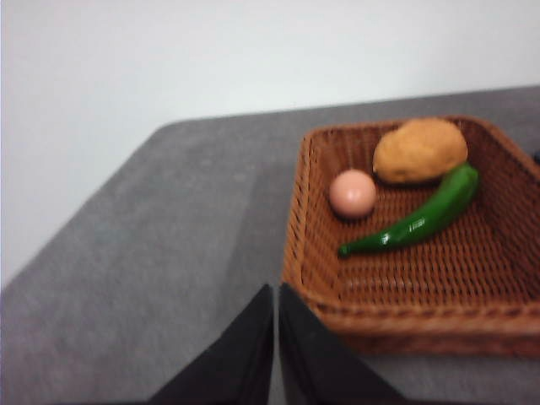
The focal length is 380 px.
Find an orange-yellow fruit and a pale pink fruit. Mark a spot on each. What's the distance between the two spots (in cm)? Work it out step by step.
Orange-yellow fruit: pixel (419, 151), depth: about 36.1 cm
Pale pink fruit: pixel (353, 192), depth: about 33.9 cm
Gap across the image: about 7.7 cm
Depth gap = 36.1 - 33.9 = 2.2 cm
Straight-line distance = sqrt(gap across the image^2 + depth gap^2) = sqrt(7.7^2 + 2.2^2) = 8.0 cm
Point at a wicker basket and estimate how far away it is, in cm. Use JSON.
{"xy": [314, 279], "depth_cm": 25.1}
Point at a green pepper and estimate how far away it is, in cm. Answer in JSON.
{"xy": [422, 218], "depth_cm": 31.0}
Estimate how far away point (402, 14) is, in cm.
64.0
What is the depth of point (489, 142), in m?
0.368
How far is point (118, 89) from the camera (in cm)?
71.4
